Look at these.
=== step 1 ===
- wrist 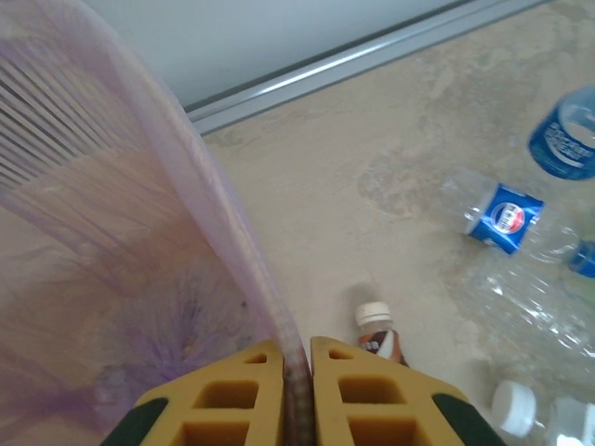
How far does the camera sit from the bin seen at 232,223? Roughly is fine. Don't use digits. Four inches
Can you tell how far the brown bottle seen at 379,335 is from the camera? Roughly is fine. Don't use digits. Thirteen inches
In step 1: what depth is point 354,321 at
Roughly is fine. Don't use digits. Fourteen inches
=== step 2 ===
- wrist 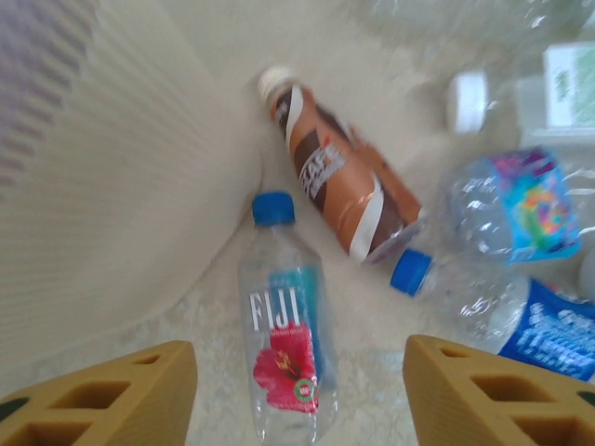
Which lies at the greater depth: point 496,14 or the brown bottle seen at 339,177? Point 496,14
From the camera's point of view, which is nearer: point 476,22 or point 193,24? Point 476,22
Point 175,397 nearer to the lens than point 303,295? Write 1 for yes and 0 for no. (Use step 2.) 1
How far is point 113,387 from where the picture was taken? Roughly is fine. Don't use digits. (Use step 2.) Three inches
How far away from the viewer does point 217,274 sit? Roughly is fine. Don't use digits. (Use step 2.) Twelve inches
